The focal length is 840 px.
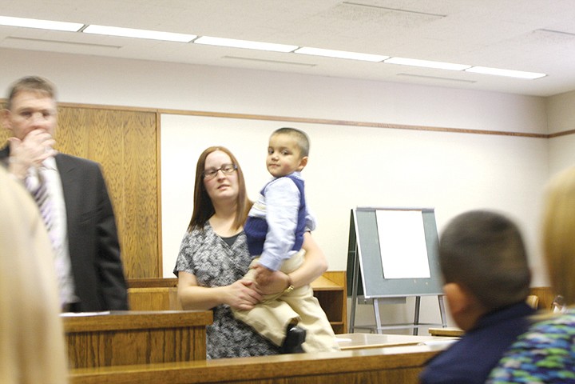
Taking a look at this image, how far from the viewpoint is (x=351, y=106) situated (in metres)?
9.95

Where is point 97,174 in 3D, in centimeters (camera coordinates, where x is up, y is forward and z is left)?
(6, 294, 67)

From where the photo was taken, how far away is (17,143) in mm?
2768

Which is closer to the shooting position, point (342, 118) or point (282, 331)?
point (282, 331)

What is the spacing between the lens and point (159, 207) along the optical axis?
8.75 meters

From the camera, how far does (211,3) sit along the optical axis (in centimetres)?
680

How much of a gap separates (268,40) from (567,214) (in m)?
6.88

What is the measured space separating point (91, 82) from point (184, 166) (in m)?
1.29

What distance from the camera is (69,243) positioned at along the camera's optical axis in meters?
2.79

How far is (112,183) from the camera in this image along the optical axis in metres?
8.59

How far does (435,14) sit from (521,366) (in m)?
6.28

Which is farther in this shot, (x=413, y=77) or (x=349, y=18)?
(x=413, y=77)

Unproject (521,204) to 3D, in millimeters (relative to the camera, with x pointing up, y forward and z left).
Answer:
(-166, 11242, -3151)

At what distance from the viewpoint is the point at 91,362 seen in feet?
7.54

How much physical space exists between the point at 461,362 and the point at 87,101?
7.57 meters

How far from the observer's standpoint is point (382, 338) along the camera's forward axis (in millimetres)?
4105

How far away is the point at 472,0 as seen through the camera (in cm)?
686

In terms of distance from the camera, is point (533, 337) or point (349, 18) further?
point (349, 18)

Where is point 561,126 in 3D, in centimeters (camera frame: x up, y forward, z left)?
(89, 1130, -370)

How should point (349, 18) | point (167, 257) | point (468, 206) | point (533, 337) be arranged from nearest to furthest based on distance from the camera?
point (533, 337)
point (349, 18)
point (167, 257)
point (468, 206)

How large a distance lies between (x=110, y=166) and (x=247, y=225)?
5792mm

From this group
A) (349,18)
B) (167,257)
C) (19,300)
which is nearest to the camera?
(19,300)

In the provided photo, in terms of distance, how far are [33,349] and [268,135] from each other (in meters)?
8.66
